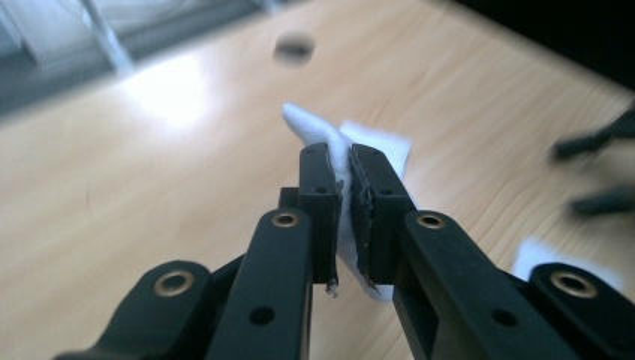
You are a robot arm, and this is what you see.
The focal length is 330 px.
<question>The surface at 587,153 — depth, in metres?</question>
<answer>0.307m</answer>
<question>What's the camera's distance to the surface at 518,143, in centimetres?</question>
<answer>33.7cm</answer>
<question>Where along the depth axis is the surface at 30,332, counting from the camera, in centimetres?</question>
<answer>21.8cm</answer>
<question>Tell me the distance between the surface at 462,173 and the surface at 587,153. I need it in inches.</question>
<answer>4.7in</answer>
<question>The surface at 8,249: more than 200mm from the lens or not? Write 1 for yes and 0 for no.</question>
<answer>1</answer>
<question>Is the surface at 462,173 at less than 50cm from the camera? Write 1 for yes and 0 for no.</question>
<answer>1</answer>
